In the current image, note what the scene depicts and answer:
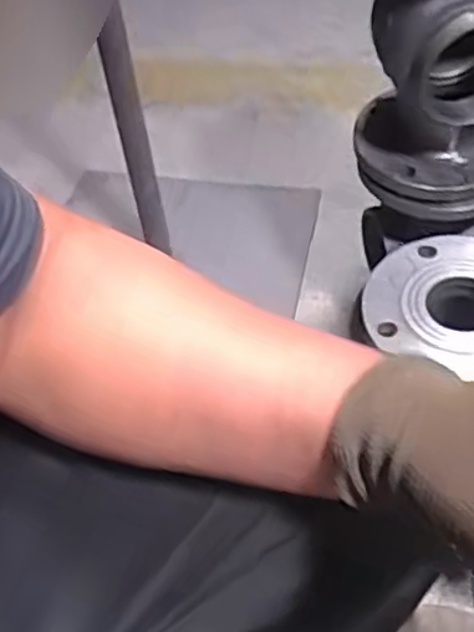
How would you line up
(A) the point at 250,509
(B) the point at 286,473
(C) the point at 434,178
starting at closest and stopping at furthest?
(B) the point at 286,473 < (A) the point at 250,509 < (C) the point at 434,178

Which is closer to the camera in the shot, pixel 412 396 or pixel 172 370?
pixel 412 396

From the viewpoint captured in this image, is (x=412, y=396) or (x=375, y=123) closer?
(x=412, y=396)

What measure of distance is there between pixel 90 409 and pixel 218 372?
66 millimetres

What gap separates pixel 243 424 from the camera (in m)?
0.30

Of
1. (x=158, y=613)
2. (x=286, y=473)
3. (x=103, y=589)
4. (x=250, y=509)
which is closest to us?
(x=286, y=473)

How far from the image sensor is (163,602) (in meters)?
0.37

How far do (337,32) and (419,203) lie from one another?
0.58 meters

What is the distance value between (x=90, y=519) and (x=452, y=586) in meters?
0.50

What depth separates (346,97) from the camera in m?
1.26

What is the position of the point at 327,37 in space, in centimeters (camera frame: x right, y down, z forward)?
(14.8, -44.5, 125.6)

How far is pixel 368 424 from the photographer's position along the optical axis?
10.72 inches

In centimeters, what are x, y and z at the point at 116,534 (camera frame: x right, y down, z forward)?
(-6.6, 12.1, 43.4)

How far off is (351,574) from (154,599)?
4.08 inches

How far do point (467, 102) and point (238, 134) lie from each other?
0.59 meters

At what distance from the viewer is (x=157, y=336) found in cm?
34.2

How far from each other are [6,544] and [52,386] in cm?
11.6

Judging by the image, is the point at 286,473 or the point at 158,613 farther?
the point at 158,613

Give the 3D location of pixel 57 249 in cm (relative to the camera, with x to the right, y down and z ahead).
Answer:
(-8.2, -3.0, 37.4)

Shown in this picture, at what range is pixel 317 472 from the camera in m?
0.30

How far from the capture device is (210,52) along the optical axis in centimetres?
147.7

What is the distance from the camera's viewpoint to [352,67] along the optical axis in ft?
4.11

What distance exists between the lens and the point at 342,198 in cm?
113.6
